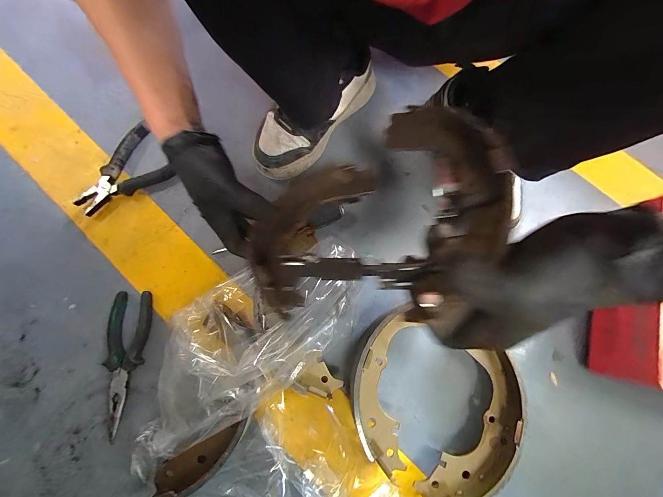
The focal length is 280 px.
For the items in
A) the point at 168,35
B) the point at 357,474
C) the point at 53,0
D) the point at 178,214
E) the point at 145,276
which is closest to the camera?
the point at 168,35

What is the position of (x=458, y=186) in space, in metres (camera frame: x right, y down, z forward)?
(0.120, -0.059, 0.269)

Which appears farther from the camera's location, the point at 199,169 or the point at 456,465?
the point at 456,465

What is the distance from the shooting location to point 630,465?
0.407m

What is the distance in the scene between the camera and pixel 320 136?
467 mm

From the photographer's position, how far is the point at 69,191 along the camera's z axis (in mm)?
464

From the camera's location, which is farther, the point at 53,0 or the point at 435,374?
the point at 53,0

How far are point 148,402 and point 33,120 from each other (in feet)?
1.839

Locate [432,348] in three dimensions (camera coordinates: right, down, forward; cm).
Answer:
(15.3, 15.2, 43.3)

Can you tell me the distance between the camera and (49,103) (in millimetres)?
608

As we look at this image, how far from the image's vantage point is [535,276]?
0.544 ft

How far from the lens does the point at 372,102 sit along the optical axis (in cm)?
54.6

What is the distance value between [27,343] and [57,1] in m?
0.670

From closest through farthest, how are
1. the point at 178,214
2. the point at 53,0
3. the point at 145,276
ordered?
1. the point at 145,276
2. the point at 178,214
3. the point at 53,0

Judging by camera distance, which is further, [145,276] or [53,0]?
[53,0]

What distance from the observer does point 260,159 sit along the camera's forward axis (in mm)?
453

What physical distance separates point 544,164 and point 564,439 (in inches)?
15.73

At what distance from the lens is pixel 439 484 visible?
0.365m

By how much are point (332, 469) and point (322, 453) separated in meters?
0.023

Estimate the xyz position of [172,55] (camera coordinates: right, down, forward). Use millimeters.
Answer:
(-166, -202, 296)

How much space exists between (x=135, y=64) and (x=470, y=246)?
35.2 cm

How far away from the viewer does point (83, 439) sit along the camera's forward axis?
38.3 centimetres

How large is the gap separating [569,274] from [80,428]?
57.4cm
